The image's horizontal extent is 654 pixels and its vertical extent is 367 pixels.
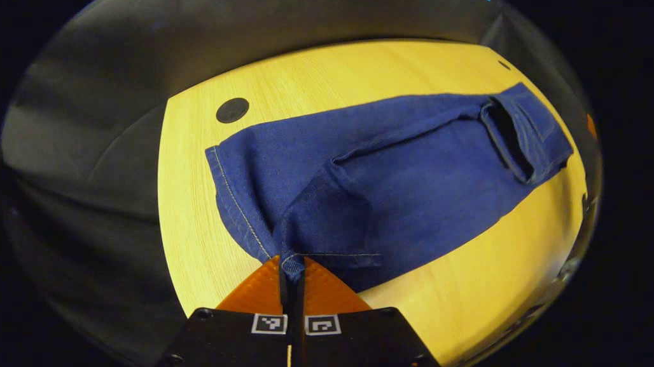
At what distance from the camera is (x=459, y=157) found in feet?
0.709

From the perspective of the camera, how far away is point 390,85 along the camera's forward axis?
279mm

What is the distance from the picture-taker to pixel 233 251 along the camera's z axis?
0.184m

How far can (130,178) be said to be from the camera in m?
0.329

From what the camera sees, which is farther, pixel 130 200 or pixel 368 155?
pixel 130 200

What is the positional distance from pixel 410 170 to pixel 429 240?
0.282ft

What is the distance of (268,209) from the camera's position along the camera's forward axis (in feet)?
0.632

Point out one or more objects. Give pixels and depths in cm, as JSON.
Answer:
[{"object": "yellow wooden table", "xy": [195, 213], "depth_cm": 20.1}]

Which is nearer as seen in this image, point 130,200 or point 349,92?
point 349,92

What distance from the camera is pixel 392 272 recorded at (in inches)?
6.57

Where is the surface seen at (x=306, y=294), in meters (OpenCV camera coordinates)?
(-0.008, 0.067, 0.093)

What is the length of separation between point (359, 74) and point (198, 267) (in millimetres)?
385

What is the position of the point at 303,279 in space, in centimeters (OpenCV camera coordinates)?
(-1.2, 6.6, 11.0)

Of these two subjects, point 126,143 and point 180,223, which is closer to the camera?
point 180,223

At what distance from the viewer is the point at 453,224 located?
18.4 cm

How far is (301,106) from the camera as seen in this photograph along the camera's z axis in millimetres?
259

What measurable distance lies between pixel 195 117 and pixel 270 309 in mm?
319

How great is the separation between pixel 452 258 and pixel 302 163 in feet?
0.664
